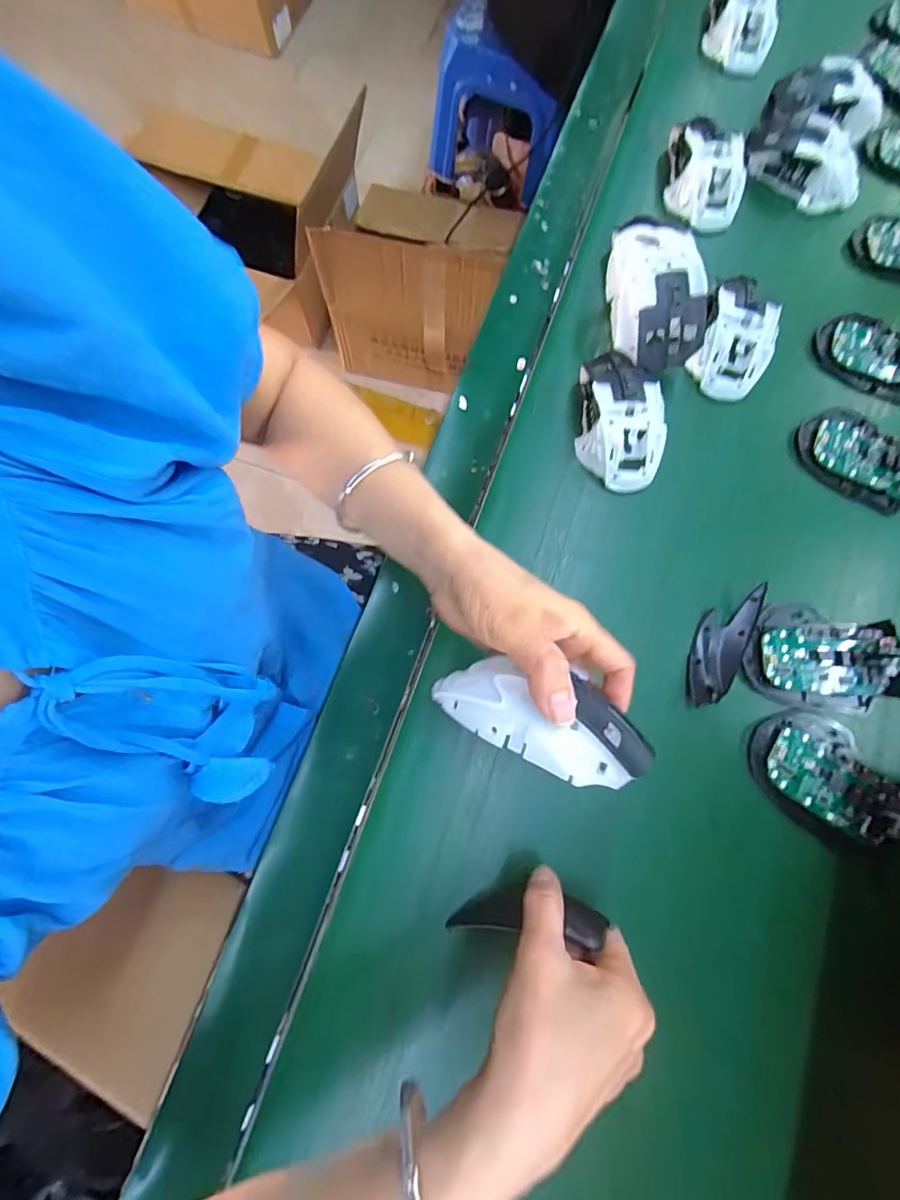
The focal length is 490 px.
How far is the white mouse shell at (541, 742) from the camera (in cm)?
24.6
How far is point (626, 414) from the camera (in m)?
0.37
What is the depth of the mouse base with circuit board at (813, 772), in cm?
33.0
